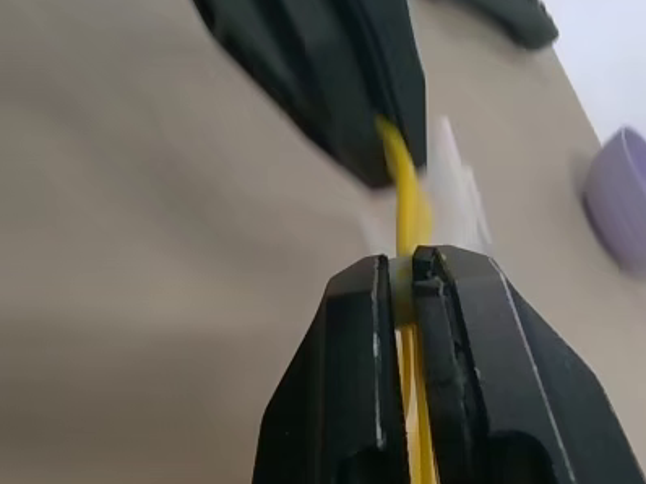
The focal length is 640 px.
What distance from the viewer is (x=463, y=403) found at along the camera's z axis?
0.07m

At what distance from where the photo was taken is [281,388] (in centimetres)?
7.1

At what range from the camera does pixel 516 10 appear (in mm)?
519

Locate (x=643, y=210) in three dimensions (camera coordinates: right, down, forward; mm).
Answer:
(230, -23, 445)

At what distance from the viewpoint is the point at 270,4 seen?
0.11 m

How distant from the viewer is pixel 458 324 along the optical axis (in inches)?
2.90

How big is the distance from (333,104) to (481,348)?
60 mm

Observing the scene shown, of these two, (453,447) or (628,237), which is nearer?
(453,447)

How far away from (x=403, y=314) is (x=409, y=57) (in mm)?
53

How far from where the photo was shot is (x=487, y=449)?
0.06m

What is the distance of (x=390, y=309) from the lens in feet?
0.26

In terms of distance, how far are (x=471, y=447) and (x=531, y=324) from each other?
0.62 inches

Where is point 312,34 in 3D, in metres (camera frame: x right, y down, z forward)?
(-0.002, -0.036, 0.110)

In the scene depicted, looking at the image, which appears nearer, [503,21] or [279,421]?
[279,421]

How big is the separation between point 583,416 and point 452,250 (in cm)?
3.1

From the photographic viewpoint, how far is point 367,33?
112mm
